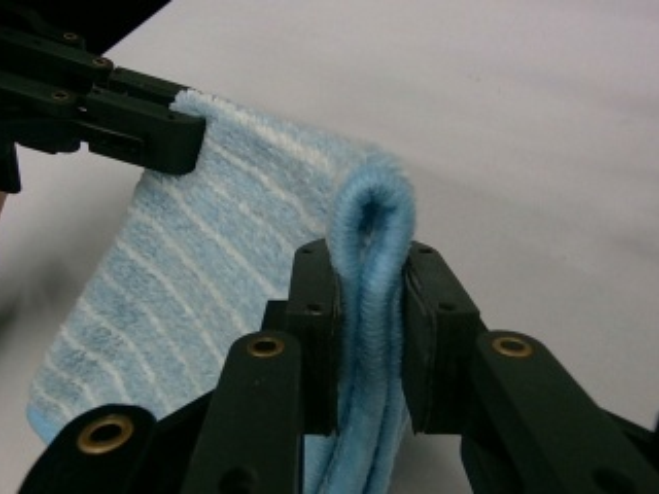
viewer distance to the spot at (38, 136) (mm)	146
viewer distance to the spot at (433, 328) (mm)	73
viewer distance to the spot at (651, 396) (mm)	131
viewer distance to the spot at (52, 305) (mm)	252
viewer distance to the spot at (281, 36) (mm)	339
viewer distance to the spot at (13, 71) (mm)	170
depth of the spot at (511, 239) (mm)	175
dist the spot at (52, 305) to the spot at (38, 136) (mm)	141
